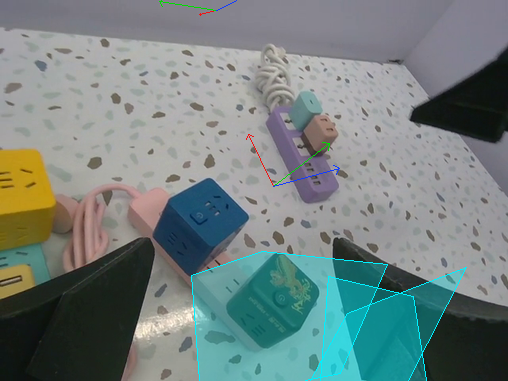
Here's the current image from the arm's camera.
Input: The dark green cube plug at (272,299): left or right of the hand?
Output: It's right for the dark green cube plug at (272,299).
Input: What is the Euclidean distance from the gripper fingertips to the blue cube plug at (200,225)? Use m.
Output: The blue cube plug at (200,225) is 0.126 metres away.
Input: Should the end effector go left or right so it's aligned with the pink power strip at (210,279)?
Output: Pretty sure it's left.
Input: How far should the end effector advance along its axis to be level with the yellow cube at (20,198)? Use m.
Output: About 0.069 metres along the axis.
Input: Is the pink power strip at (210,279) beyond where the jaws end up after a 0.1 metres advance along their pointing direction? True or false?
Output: False.
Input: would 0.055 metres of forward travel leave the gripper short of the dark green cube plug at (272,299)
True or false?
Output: False.
